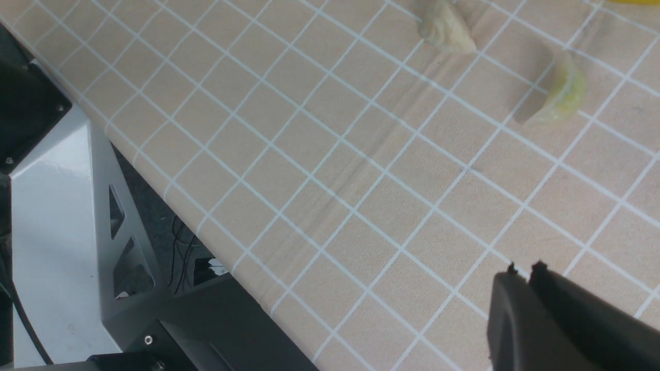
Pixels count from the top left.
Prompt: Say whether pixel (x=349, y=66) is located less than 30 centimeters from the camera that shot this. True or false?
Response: false

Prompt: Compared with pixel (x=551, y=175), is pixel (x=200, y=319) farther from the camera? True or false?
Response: true

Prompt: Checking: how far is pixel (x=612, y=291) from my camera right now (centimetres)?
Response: 31.3 centimeters

